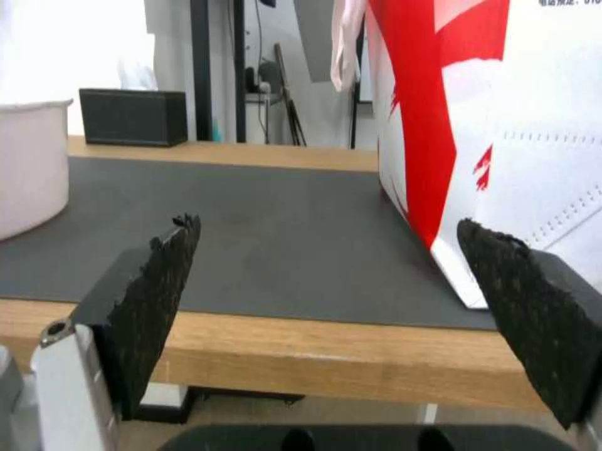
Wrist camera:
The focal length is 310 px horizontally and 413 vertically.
the point at [500, 25] depth (from camera): 19.0cm.
farther one between the takeout bag at [515, 143] and the point at [573, 285]: The takeout bag at [515, 143].
depth of the point at [115, 360]: 7.6cm.
the point at [580, 374] range from camera: 7.2cm.
the point at [232, 316] z distance from camera: 21.1cm.
the point at [525, 228] depth value: 20.6cm.
the point at [273, 290] camera depth: 23.9cm.
